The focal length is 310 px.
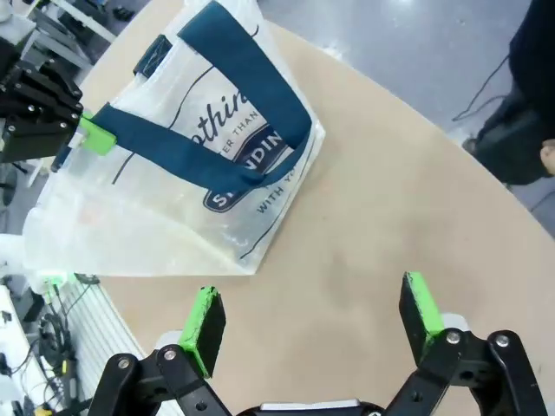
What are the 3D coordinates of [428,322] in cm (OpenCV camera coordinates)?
(5.1, 3.7, 9.3)

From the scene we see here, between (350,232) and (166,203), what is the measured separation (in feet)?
0.803

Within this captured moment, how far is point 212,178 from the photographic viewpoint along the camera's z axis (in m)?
0.300

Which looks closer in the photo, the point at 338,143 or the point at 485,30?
the point at 338,143

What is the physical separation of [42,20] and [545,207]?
10.620 feet

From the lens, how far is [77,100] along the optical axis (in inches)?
7.89

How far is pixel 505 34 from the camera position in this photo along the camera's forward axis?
1.019 meters

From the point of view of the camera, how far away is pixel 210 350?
0.109 meters

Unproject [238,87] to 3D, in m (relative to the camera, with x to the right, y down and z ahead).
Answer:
(-0.033, -0.107, 0.250)

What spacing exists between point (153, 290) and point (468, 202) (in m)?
0.518

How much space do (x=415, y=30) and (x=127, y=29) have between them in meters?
1.203

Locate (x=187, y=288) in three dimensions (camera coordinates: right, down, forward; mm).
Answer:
(-147, 120, 487)

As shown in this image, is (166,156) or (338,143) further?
(338,143)

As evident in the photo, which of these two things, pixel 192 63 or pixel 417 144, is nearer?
pixel 192 63

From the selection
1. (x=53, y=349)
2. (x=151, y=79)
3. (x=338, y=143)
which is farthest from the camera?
(x=53, y=349)

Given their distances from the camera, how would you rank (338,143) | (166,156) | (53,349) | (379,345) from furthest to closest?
1. (53,349)
2. (338,143)
3. (379,345)
4. (166,156)

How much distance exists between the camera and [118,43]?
64.7 centimetres

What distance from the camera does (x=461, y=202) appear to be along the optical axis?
0.380 m

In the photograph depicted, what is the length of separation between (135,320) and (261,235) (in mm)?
306

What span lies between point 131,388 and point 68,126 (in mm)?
192

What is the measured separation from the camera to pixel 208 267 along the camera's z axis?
410 mm

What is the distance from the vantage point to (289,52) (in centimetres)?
49.8

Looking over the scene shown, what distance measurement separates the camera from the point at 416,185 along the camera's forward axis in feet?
1.324
